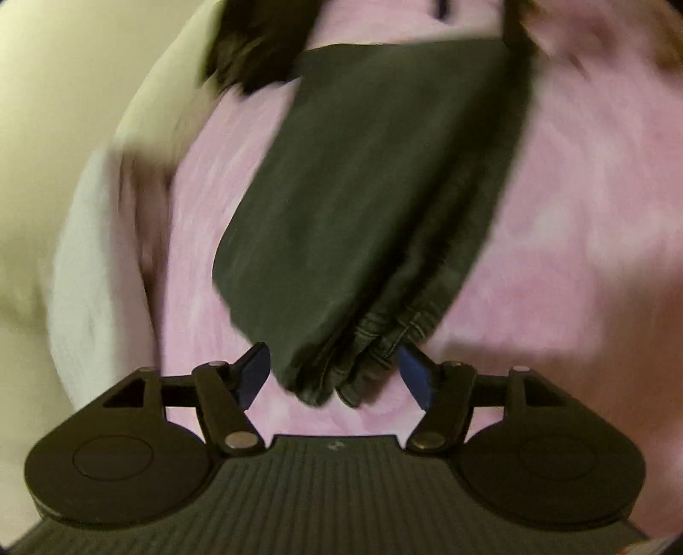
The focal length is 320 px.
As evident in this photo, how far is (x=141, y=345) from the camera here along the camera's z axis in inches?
19.51

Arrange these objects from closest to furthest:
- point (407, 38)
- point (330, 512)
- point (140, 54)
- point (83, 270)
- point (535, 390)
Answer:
point (330, 512)
point (535, 390)
point (407, 38)
point (83, 270)
point (140, 54)

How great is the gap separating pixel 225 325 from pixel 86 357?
401mm

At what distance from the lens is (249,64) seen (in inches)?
19.26

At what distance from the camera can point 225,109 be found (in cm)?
73.2

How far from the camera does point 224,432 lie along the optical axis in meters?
0.06

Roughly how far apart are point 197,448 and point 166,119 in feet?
3.54

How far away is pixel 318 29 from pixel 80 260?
0.71m

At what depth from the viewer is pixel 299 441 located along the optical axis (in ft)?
0.20

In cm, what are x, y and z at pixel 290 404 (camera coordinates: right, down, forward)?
(-4.0, 10.6, 25.2)

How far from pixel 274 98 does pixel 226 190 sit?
19.4cm

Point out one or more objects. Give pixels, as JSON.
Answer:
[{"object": "dark grey-green garment", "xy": [363, 192]}, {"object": "pink bed cover", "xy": [555, 213]}]

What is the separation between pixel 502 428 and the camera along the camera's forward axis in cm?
6.0

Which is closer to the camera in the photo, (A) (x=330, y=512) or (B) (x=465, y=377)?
(A) (x=330, y=512)

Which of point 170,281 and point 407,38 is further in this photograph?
point 170,281

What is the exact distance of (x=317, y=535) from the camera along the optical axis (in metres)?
0.04

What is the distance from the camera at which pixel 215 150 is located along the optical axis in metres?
0.64

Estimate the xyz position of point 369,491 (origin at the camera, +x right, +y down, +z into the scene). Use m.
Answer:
(0.006, 0.039, 0.048)
